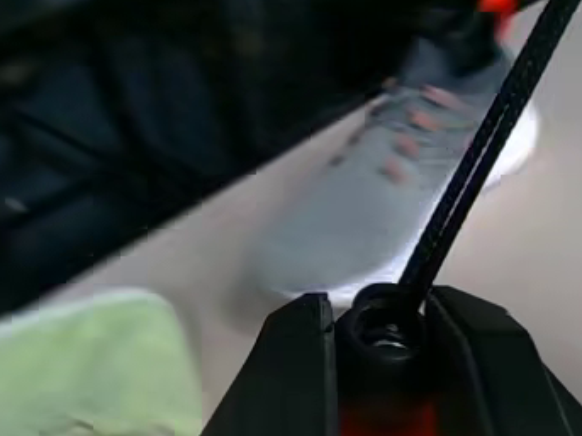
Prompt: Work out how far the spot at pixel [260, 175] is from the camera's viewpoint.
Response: Roughly 52.7 centimetres from the viewpoint.

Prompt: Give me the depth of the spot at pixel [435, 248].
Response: Estimated at 10.3 centimetres.

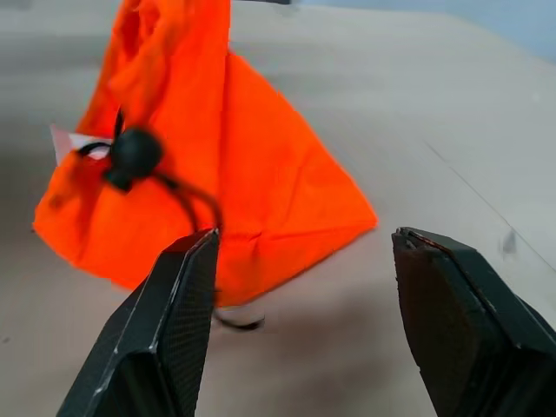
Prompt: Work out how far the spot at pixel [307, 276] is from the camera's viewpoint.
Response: Roughly 18.0 centimetres from the viewpoint.

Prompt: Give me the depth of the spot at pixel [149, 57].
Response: Estimated at 12.2 centimetres.

